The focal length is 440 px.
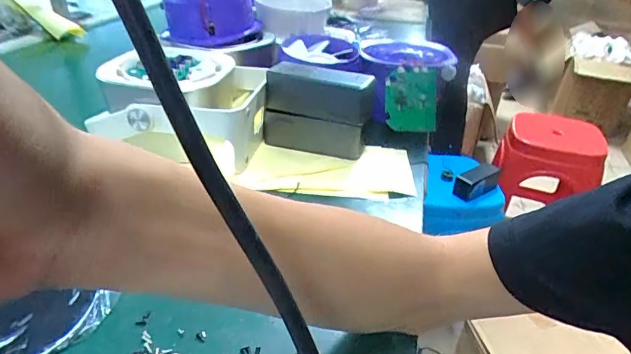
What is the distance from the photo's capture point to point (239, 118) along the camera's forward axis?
0.493 metres

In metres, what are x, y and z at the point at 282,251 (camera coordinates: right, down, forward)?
(-0.015, 0.034, 0.200)

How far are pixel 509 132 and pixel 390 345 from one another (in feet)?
4.325

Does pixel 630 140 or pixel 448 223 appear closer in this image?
pixel 448 223

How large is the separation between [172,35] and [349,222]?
491 mm

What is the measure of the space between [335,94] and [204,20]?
0.211m

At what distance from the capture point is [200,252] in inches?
6.50

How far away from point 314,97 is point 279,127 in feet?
0.222

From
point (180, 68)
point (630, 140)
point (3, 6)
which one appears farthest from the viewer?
point (630, 140)

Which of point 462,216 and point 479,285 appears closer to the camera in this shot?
point 479,285

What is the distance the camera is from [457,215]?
3.572ft

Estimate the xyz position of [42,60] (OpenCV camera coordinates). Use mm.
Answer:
(-576, -247, 922)

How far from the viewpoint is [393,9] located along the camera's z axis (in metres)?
1.424

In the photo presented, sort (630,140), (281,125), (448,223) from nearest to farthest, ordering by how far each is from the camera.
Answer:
(281,125), (448,223), (630,140)

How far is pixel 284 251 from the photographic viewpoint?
20.1 centimetres

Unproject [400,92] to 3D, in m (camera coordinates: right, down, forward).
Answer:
(0.117, -0.116, 0.601)

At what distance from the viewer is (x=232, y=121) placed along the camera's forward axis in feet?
1.635

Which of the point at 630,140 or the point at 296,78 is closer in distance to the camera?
the point at 296,78

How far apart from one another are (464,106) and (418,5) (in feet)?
1.573

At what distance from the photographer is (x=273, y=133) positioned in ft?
1.891

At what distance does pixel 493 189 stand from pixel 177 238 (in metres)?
1.083

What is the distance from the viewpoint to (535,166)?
133.2 centimetres

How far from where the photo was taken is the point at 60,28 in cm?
93.3
